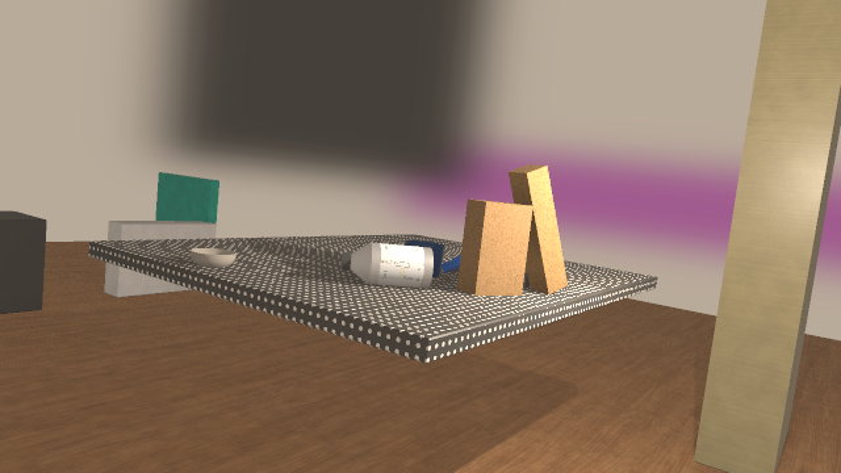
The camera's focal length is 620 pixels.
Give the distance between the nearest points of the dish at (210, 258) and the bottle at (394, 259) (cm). 17.7
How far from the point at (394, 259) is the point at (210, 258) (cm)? 29.5
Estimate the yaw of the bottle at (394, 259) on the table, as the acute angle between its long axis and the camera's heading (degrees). 78
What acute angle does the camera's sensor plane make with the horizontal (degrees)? 85
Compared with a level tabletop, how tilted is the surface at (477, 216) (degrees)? 89
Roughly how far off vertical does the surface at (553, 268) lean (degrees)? 0
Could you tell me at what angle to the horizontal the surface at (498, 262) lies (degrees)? 90
